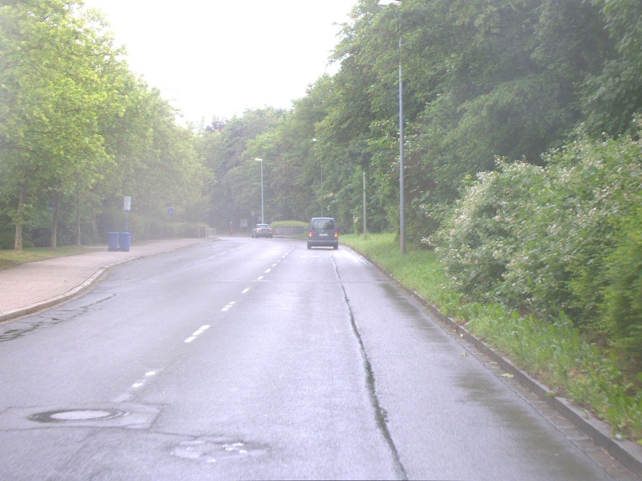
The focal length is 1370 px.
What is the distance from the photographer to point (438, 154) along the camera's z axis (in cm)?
4593

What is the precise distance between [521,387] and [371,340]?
520 cm

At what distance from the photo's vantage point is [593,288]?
1384 cm

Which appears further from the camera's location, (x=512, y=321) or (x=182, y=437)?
(x=512, y=321)

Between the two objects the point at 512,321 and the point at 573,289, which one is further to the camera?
the point at 512,321

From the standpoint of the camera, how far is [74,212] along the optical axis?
77719mm

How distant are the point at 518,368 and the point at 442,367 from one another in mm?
900

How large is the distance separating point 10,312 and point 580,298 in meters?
11.0

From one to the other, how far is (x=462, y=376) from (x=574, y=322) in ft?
4.97

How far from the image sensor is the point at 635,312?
11140mm

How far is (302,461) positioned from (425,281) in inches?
807

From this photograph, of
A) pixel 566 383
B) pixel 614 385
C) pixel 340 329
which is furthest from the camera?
pixel 340 329

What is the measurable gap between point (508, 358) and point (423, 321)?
6.00 meters

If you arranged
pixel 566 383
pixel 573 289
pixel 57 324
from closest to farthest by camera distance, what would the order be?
pixel 566 383 → pixel 573 289 → pixel 57 324

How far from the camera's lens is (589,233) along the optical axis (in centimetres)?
1527

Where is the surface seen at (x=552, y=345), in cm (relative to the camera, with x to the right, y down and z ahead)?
(234, 105, 1386)

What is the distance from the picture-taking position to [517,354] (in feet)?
48.1

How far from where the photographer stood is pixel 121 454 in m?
8.85

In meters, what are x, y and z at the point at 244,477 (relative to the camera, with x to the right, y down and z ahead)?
(-0.46, 1.41, 8.20)

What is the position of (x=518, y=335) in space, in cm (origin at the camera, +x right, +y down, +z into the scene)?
(220, 106, 1534)

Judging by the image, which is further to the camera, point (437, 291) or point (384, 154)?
point (384, 154)

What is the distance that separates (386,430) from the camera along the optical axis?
10.0 meters

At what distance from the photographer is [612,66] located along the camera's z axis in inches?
1405
